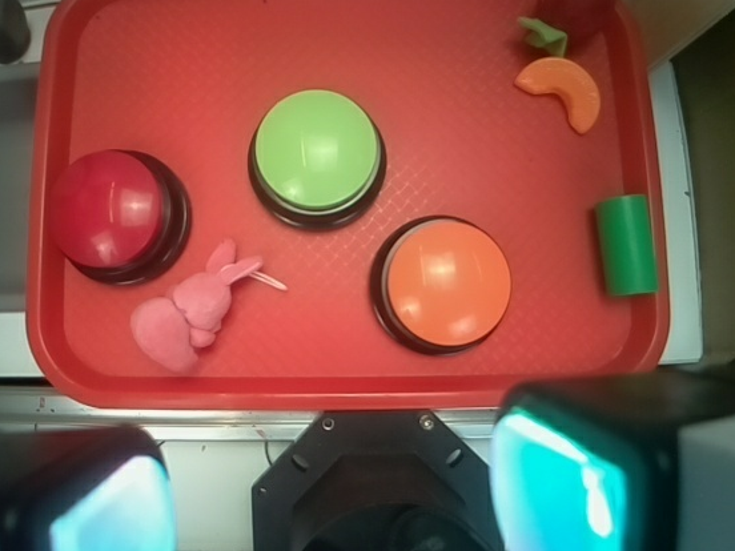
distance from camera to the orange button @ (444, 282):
24.6 centimeters.
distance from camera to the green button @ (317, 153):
25.1 centimeters.
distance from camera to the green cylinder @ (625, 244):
26.4 centimeters.
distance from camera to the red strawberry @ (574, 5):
26.3 centimeters.
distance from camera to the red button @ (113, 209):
24.4 centimeters.
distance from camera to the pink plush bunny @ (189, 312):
24.8 centimeters.
